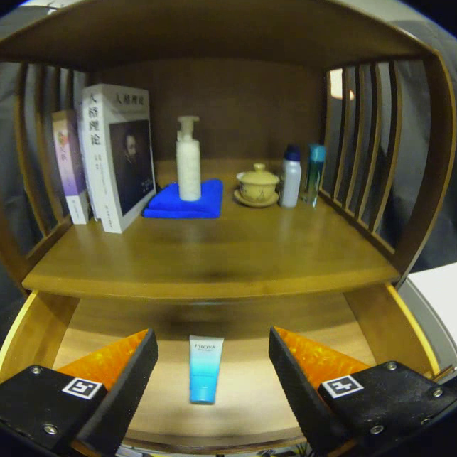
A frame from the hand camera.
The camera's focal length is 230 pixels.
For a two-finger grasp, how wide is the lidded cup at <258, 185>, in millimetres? 71
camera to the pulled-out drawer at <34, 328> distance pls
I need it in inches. 8.8
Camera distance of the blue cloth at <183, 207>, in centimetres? 40.2
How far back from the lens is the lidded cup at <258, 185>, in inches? 15.8
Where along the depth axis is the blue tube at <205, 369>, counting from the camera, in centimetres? 25.6
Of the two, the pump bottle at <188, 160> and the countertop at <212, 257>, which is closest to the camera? countertop
